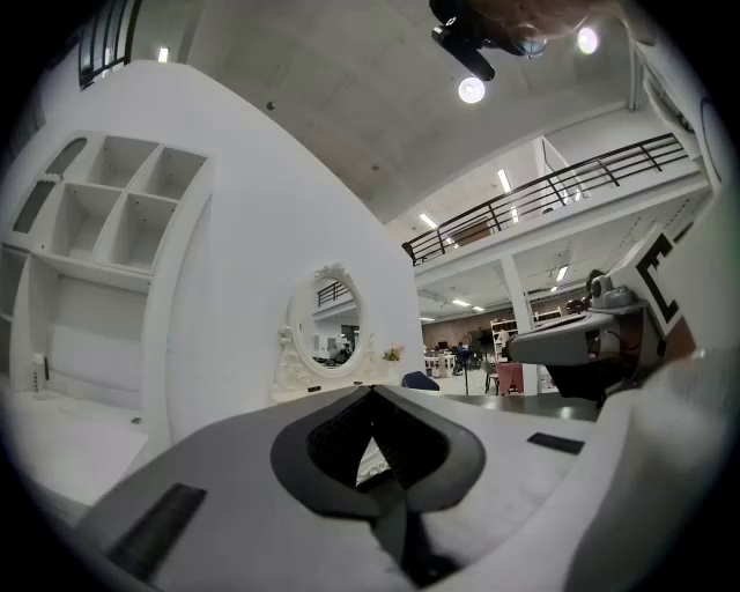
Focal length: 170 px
Seen from the camera, the spot at (348, 378) lies at a depth of 102cm.
In terms of distance to the camera, between the spot at (531, 313) and the spot at (451, 338) the larger belongs to the spot at (451, 338).
How much farther the spot at (436, 337) is than the spot at (446, 263) from the camera: 292cm.
The camera depth at the spot at (324, 232) is 123cm.
The spot at (437, 146) lies at roughly 349cm from the camera.
The spot at (531, 313) and the spot at (446, 263) are 208cm apart.
